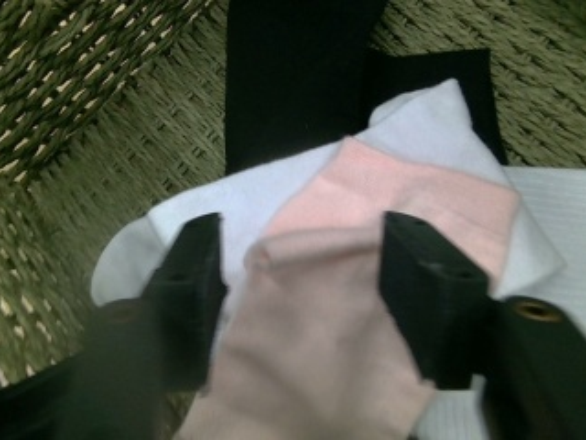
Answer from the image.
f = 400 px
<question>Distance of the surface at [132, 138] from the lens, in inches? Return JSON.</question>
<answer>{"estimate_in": 8.0}</answer>
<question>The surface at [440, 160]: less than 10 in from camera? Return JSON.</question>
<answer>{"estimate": true}</answer>
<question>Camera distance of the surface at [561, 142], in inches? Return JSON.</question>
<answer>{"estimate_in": 6.8}</answer>
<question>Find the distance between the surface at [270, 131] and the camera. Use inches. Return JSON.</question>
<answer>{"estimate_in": 6.6}</answer>
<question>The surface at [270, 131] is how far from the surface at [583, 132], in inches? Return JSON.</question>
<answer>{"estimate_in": 5.1}</answer>
